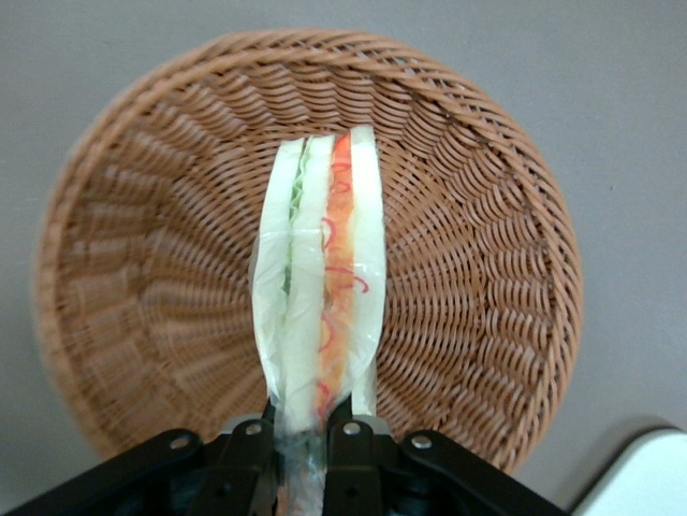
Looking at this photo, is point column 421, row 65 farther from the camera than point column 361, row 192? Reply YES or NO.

YES

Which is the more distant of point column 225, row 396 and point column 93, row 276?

Point column 225, row 396 is deeper.

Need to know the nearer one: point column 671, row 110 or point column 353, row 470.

That's point column 353, row 470.

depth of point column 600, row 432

29.5 cm, roughly.

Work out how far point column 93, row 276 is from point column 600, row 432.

It comes to 35.0 cm.

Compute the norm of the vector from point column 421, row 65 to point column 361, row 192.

Around 8.3 cm, point to point.

